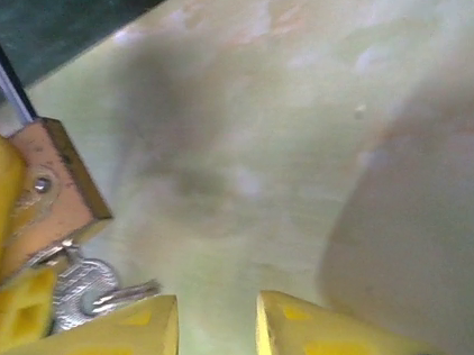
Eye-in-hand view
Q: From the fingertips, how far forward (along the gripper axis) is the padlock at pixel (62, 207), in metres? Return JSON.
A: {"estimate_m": 0.007}
